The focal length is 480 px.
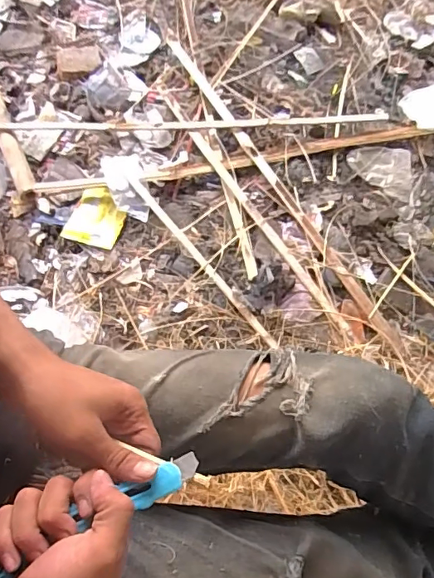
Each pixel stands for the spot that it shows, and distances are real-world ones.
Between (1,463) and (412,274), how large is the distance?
827 millimetres

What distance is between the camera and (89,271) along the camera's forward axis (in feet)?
3.048

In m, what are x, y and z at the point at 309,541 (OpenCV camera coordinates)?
(0.097, 0.271, 0.480)

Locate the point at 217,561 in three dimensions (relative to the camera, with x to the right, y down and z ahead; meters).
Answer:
(0.000, 0.279, 0.452)

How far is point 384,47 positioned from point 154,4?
1.762 feet

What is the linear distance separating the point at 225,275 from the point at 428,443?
0.508 m

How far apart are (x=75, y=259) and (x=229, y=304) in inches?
12.16

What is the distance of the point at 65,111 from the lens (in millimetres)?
1091

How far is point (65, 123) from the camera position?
1.053 meters

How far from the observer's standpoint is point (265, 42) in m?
1.218

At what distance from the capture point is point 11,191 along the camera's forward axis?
995 millimetres

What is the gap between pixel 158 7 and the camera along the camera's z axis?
4.078 ft

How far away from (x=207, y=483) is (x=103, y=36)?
39.92 inches

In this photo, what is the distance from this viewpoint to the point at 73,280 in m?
0.914

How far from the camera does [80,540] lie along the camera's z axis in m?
0.279

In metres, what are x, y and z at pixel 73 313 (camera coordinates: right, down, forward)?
(-0.268, 0.054, 0.876)

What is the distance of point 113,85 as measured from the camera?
3.669 ft
